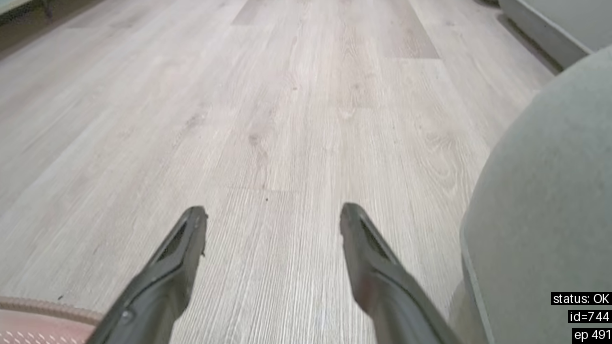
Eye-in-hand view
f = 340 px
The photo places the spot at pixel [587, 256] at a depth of 23.0 cm.
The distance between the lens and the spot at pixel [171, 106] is 87.7 cm.
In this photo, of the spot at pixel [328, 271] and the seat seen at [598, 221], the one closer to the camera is the seat seen at [598, 221].
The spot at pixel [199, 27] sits 134.6 cm from the camera.
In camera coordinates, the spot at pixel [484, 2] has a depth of 152.1 cm.
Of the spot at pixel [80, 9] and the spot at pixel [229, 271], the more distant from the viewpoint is the spot at pixel [80, 9].
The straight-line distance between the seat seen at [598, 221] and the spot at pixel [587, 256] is 2.3 cm.
